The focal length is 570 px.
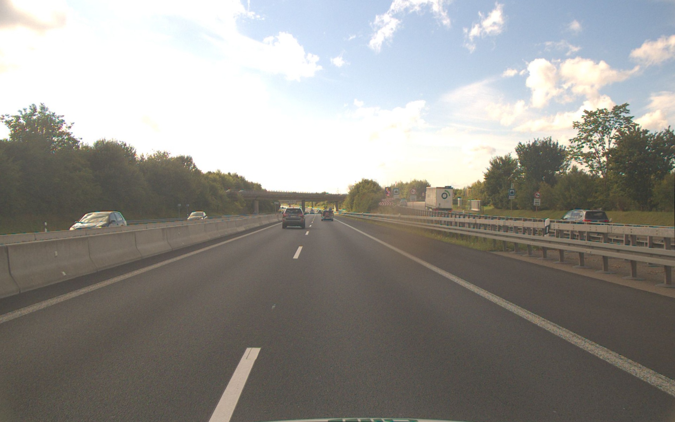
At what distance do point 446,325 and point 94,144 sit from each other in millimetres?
69812

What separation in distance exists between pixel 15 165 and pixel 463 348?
5342cm

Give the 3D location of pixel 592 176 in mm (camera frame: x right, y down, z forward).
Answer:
(25452, -3002, 57895)

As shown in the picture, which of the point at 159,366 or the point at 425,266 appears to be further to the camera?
the point at 425,266

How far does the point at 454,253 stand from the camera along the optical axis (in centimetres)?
2042

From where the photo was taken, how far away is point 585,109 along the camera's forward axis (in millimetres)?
55533

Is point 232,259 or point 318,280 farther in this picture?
point 232,259

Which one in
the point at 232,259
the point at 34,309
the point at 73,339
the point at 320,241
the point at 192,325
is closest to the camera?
the point at 73,339

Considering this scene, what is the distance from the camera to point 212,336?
22.8ft

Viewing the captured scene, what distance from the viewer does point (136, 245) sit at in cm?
1696

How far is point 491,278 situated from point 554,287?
5.54 ft

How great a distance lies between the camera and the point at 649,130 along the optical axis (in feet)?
153

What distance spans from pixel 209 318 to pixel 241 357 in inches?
85.8

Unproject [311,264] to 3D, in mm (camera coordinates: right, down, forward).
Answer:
(-879, 1524, 15961)

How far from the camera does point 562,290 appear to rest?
11102mm

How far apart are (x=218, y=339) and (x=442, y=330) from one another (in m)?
2.88

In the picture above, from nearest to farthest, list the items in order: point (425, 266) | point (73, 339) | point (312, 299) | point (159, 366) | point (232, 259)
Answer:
point (159, 366) < point (73, 339) < point (312, 299) < point (425, 266) < point (232, 259)

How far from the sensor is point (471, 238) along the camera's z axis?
84.5ft

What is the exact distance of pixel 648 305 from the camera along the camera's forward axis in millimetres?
9568

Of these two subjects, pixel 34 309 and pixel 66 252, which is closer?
pixel 34 309

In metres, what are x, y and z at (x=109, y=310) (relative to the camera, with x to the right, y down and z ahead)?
(-3.52, 1.48, 8.55)

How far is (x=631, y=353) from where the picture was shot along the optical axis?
6.19 meters

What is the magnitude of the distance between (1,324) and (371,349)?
4.97 m
